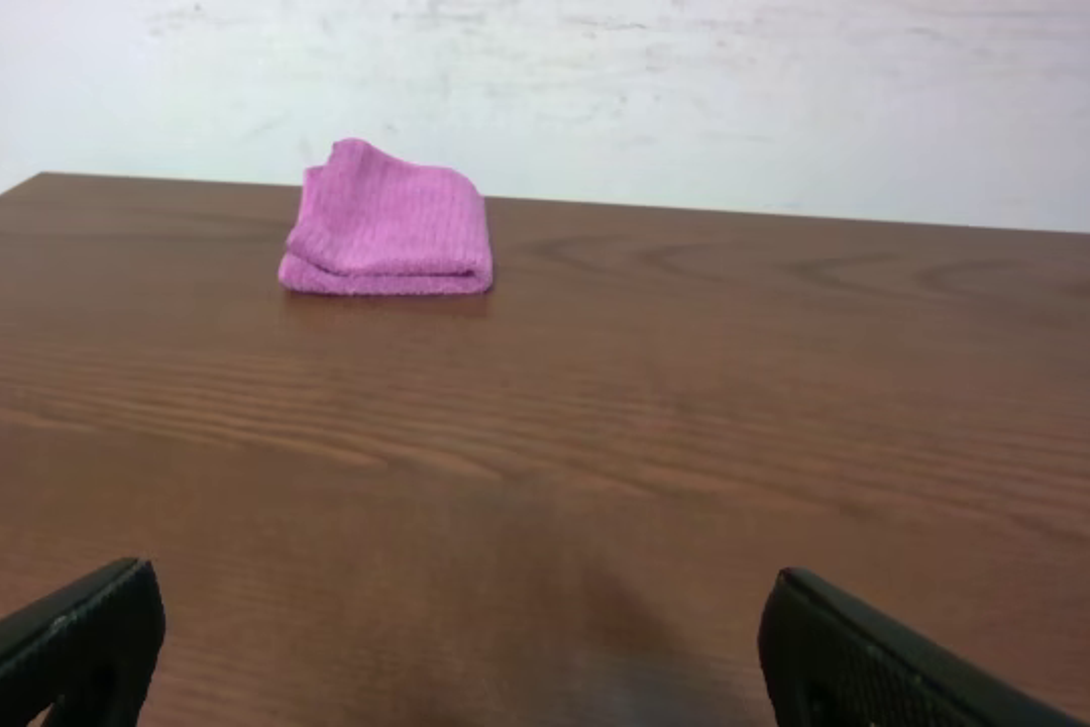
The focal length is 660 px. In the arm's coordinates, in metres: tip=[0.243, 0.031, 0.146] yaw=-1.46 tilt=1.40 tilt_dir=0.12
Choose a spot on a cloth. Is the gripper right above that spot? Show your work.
Cloth: at (388, 229)
Going straight down, the gripper lands: below the image
Error right in the image ≈ -0.054 m
Error up in the image ≈ 0.401 m
Image right, in the arm's axes = (cos(yaw), sin(yaw)) = (cos(-1.46), sin(-1.46)) = (0.111, -0.994)
Image up, in the arm's axes = (-sin(yaw), cos(yaw)) = (0.994, 0.111)
Move = error right × image right + error up × image up = -0.054 × (0.111, -0.994) + 0.401 × (0.994, 0.111) = (0.393, 0.098) m
New position = tip + move = (0.243, 0.031) + (0.393, 0.098) = (0.636, 0.129) m
Length of the move = √(0.393² + 0.098²) = 0.405 m
Lined up (within 0.02 m)? 0.405 ≥ 0.02, so no
